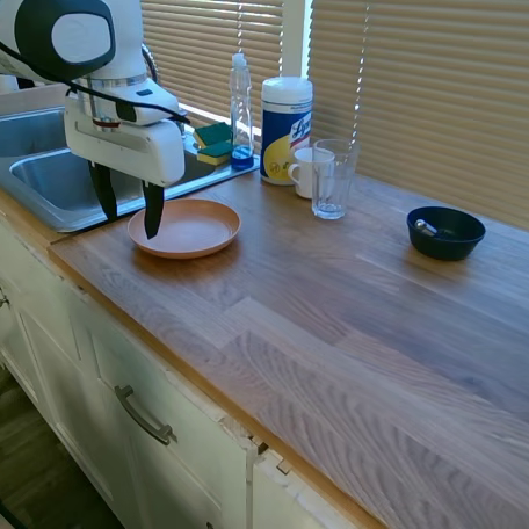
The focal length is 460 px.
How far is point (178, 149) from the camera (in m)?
0.563
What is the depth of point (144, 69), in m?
0.554
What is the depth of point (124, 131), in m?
0.566
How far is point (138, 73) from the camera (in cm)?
54.4
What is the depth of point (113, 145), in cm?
59.5
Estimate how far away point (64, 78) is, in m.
0.464
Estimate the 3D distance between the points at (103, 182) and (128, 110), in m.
0.162
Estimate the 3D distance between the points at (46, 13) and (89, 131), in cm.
20.5
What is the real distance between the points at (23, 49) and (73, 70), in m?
0.047
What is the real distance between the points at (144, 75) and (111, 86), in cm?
4.5
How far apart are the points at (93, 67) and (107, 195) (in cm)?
22.9
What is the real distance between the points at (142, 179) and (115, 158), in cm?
4.6
